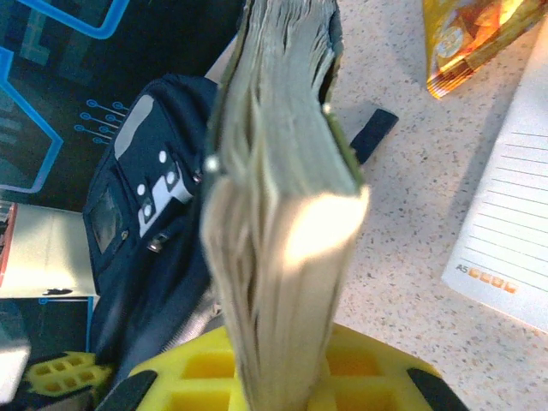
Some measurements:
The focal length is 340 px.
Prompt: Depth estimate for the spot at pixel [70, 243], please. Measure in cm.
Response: 54.2 cm

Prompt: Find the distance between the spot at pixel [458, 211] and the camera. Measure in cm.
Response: 23.3 cm

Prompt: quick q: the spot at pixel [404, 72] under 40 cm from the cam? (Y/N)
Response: Y

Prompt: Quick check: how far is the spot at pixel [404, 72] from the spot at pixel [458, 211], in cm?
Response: 13.0 cm

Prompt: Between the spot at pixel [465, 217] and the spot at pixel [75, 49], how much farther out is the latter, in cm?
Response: 28.4 cm

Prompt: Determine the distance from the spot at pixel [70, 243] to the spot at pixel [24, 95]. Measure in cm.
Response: 26.6 cm

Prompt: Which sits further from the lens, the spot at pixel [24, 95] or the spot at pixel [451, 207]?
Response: the spot at pixel [24, 95]

